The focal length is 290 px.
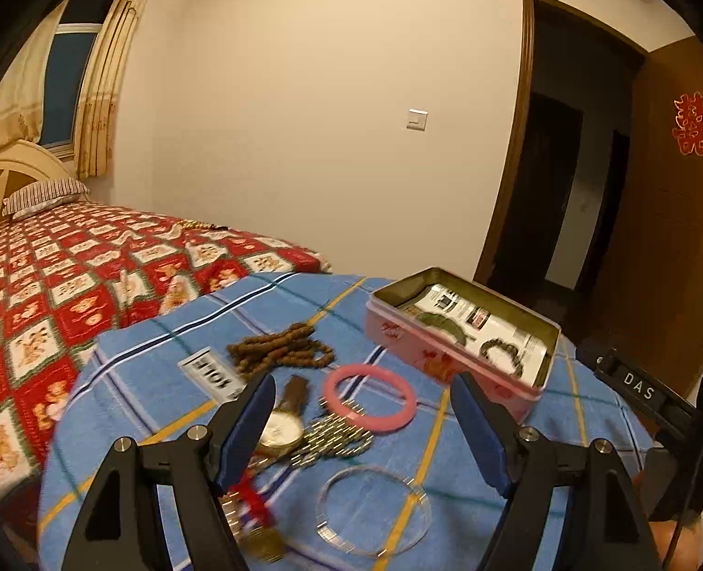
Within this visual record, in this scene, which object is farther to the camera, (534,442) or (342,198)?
(342,198)

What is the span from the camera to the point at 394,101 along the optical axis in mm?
1119

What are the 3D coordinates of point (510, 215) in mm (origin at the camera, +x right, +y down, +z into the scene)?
(1561, -720, 2452)

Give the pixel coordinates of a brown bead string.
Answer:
(279, 351)

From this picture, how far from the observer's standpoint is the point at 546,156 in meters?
2.125

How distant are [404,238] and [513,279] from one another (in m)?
1.983

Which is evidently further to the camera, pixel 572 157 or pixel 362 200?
pixel 572 157

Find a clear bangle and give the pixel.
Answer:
[372, 510]

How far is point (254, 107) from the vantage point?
51.32 inches

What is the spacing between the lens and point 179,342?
215mm

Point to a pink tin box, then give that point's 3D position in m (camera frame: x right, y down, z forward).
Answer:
[451, 356], at (0.088, 0.062, 0.234)

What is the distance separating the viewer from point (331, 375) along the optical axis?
9.03 inches

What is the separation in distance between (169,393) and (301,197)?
1.374 metres

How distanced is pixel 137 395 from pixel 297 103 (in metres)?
1.499

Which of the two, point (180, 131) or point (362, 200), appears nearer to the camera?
point (362, 200)

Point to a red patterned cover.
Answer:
(82, 277)

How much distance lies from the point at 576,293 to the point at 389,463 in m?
3.391

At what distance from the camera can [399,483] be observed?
15.0 cm

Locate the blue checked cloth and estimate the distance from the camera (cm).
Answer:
[173, 346], 20.8 cm

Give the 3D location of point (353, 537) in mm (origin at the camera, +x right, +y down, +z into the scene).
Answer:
(0, 139, 111)

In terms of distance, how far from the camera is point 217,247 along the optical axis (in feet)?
1.512

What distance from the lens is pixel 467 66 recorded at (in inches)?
37.02

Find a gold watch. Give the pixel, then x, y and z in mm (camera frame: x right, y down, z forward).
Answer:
(281,428), at (-47, 93, 166)
